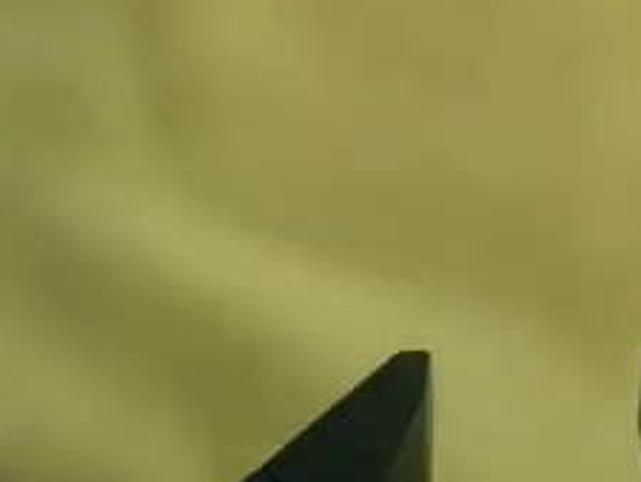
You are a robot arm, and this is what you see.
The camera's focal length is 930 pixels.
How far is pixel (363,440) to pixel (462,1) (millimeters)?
That's roughly 103 millimeters.
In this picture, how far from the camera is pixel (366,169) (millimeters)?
It's roughly 155 millimeters from the lens.
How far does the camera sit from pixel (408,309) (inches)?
It's 5.9 inches away.
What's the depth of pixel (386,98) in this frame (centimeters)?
It's roughly 15.8 centimeters from the lens.
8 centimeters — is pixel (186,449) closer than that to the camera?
nope
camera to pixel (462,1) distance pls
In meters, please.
Pixel (462,1) sits about 0.162 meters away.
